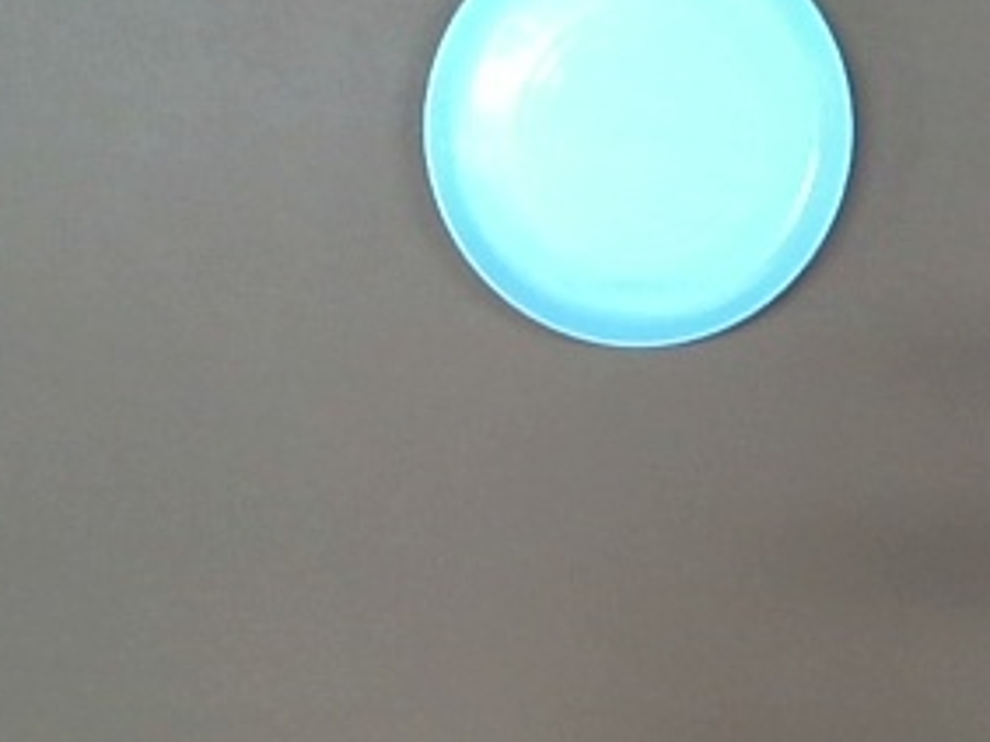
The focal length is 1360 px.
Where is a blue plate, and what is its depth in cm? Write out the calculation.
Location: (641, 103)
Opposite edges: (428, 129), (851, 129)
Apparent size = 851 - 428 = 423 px
Real size ≈ 18.4 cm
Depth = focal length * real size / apparent size = 1360 * 18.4 / 423 = 59.2 cm
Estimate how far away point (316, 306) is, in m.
0.62
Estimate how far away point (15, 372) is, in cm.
62.6
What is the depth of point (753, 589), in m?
0.65
